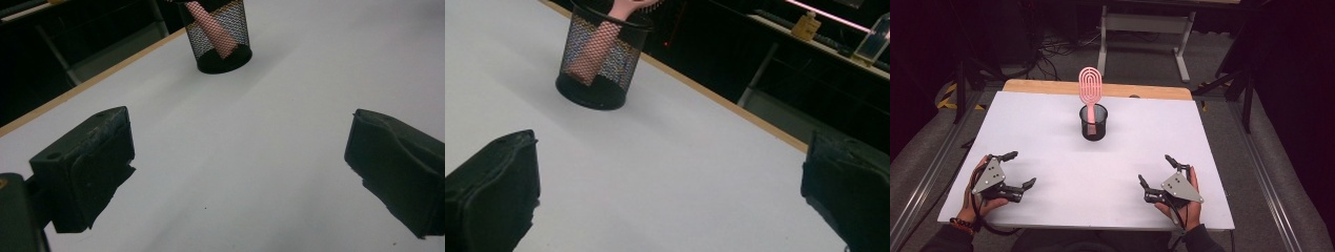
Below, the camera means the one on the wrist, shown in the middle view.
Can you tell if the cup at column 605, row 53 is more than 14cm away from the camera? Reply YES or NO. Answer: YES.
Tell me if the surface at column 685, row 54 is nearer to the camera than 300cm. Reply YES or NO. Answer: YES.
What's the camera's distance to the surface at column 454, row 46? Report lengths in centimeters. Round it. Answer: 31cm.
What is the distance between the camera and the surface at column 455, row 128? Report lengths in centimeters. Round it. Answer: 22cm.
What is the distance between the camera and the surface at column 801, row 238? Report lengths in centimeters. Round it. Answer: 27cm.
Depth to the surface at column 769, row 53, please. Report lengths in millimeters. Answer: 1608mm.
